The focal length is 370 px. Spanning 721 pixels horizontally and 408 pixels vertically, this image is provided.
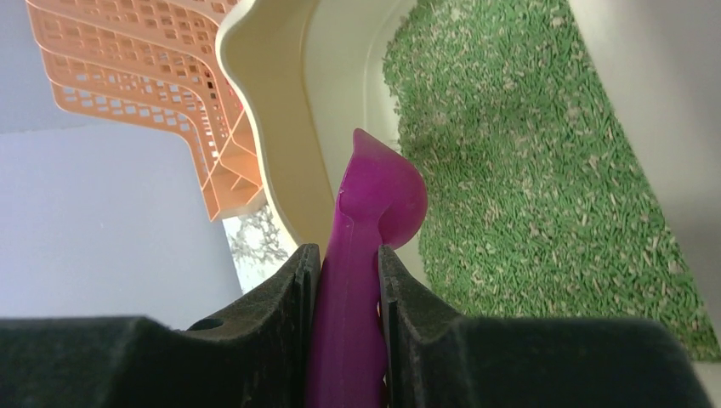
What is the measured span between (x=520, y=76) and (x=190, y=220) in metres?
0.919

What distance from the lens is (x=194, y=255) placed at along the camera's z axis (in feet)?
3.118

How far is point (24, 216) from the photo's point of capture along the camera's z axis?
0.793m

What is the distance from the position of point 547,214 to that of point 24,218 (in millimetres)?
1017

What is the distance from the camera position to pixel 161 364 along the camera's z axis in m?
0.039

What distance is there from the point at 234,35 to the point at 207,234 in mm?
827

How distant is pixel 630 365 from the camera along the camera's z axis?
0.103 ft

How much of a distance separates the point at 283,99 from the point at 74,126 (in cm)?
86.5

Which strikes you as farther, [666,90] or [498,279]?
[498,279]

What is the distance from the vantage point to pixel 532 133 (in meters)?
0.248

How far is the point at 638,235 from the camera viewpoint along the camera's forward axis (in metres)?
0.207

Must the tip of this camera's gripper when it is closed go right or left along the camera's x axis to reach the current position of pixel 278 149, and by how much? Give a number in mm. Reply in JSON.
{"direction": "left", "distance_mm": 59}

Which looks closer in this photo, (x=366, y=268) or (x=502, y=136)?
(x=366, y=268)

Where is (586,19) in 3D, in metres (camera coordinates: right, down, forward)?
(0.055, -0.045, 0.089)

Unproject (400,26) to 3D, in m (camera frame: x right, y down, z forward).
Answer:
(0.034, -0.159, 0.325)

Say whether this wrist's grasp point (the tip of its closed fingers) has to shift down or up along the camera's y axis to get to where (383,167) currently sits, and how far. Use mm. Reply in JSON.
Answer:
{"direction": "up", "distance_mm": 39}

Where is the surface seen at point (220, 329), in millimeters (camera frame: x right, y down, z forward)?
(-25, 22, 65)

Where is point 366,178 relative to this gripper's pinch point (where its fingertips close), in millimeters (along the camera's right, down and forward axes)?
(7, -33, 39)

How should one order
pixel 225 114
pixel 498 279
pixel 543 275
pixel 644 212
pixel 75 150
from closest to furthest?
pixel 644 212
pixel 543 275
pixel 498 279
pixel 225 114
pixel 75 150

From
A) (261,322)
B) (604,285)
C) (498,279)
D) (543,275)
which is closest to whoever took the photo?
(261,322)

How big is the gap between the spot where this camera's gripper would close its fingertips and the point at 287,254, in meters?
0.513

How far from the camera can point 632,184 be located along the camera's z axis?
8.09 inches

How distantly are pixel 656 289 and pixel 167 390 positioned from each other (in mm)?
251

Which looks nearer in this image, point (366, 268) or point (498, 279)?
point (366, 268)

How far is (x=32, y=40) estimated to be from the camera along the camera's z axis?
587mm

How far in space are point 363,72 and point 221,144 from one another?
0.999 ft

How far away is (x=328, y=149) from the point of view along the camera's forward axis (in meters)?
0.328
